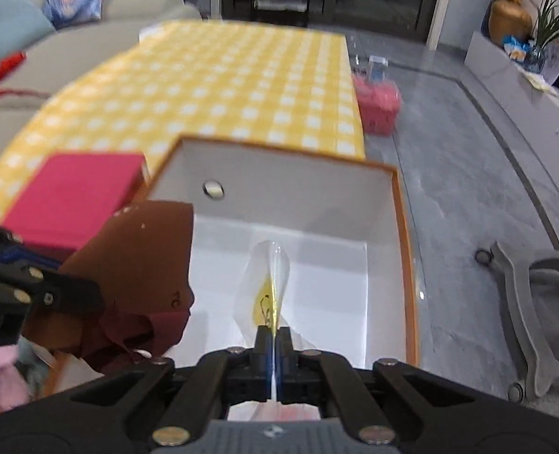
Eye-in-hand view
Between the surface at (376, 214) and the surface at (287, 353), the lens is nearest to the surface at (287, 353).
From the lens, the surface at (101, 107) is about 576mm away.
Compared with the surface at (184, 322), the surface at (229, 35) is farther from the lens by 662mm.
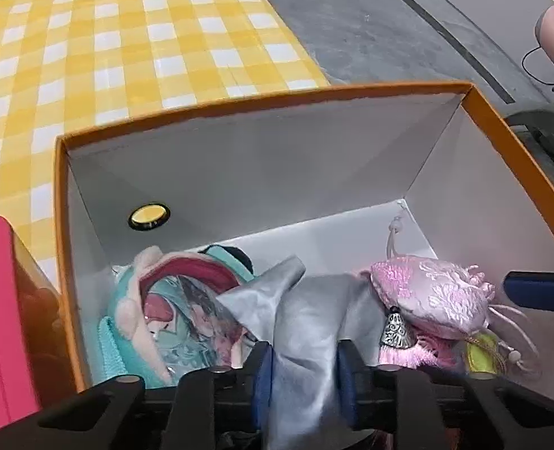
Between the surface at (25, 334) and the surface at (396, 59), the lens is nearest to the surface at (25, 334).
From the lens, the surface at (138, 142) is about 166mm away.
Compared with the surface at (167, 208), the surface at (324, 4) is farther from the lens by 1025mm.
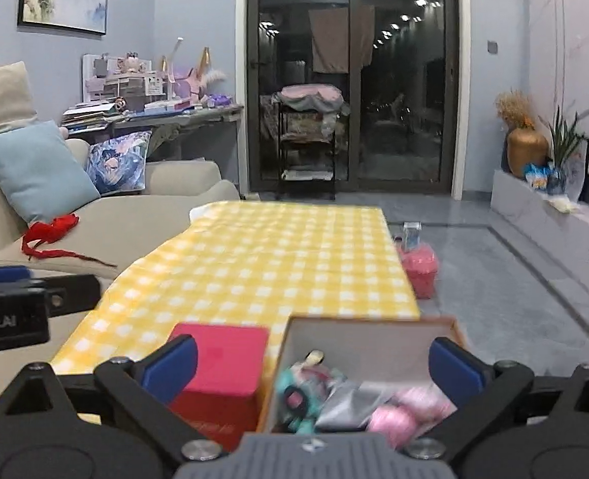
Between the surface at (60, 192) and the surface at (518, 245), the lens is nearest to the surface at (60, 192).
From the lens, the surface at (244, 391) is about 333mm away.
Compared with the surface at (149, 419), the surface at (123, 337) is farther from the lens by 523mm.
